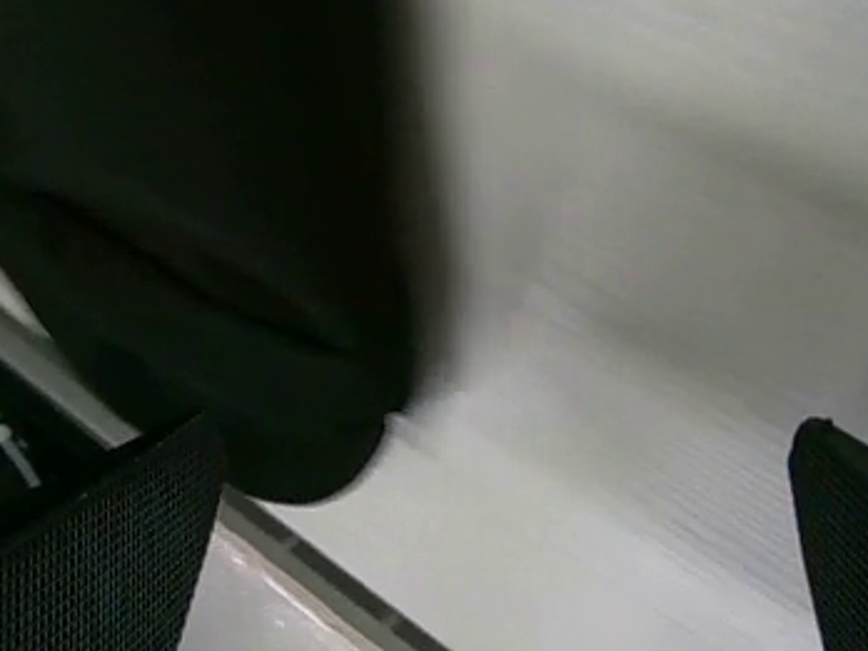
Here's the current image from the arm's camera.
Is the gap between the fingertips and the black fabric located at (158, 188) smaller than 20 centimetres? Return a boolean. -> True
